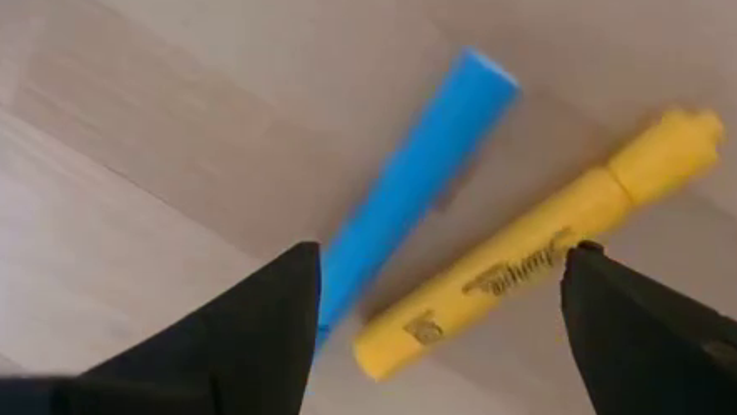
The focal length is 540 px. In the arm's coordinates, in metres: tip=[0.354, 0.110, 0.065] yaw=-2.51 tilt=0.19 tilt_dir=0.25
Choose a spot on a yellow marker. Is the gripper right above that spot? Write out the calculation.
Yellow marker: at (671, 152)
Going straight down, the gripper lands at: (457, 200)
Offset right in the image ≈ 0.053 m
Offset up in the image ≈ 0.020 m
Image right, in the arm's axes = (cos(yaw), sin(yaw)) = (cos(-2.51), sin(-2.51)) = (-0.807, -0.590)
Image up, in the arm's axes = (-sin(yaw), cos(yaw)) = (0.590, -0.807)
Move = offset right × image right + offset up × image up = 0.053 × (-0.807, -0.590) + 0.020 × (0.590, -0.807) = (-0.031, -0.047) m
Goal = tip + move = (0.354, 0.110) + (-0.031, -0.047) = (0.323, 0.063) m
Length of the move = √((-0.031)² + (-0.047)²) = 0.056 m
Lined up (within 0.02 m)? 0.056 ≥ 0.02, so no
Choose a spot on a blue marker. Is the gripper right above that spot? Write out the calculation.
Blue marker: at (474, 95)
Going straight down, the gripper lands at: (457, 200)
Offset right in the image ≈ 0.004 m
Offset up in the image ≈ 0.032 m
Image right, in the arm's axes = (cos(yaw), sin(yaw)) = (cos(-2.51), sin(-2.51)) = (-0.807, -0.590)
Image up, in the arm's axes = (-sin(yaw), cos(yaw)) = (0.590, -0.807)
Move = offset right × image right + offset up × image up = 0.004 × (-0.807, -0.590) + 0.032 × (0.590, -0.807) = (0.016, -0.028) m
Goal = tip + move = (0.354, 0.110) + (0.016, -0.028) = (0.370, 0.082) m
Length of the move = √(0.016² + (-0.028)²) = 0.032 m
Lined up (within 0.02 m)? 0.032 ≥ 0.02, so no
